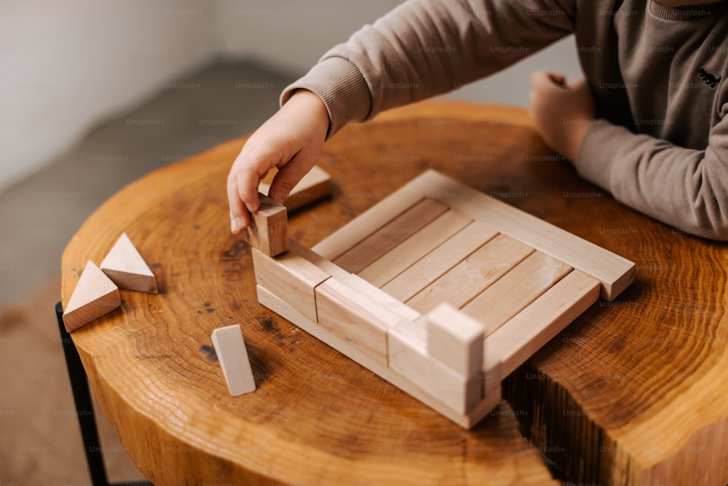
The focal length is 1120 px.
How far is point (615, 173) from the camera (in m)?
0.76
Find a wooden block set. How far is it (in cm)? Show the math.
Location: (435, 289)
Edge pixels: (258, 278), (616, 295)
Size in pixels = √((616 - 258)² + (295 - 278)²) = 358 px
True size ≈ 21.8 cm
Depth = focal length · true size / size in pixels = 1120 · 21.8 / 358 = 68.2 cm
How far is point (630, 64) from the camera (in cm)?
78.7
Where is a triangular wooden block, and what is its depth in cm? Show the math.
Location: (90, 298)
Edge pixels: (68, 331), (105, 276)
Size in pixels = √((105 - 68)² + (331 - 276)²) = 66 px
True size ≈ 4.2 cm
Depth = focal length · true size / size in pixels = 1120 · 4.2 / 66 = 71.3 cm
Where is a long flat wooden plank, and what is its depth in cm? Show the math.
Location: (376, 364)
Edge pixels: (258, 298), (480, 418)
Size in pixels = √((480 - 258)² + (418 - 298)²) = 252 px
True size ≈ 14.9 cm
Depth = focal length · true size / size in pixels = 1120 · 14.9 / 252 = 66.2 cm
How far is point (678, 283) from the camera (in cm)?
71.1
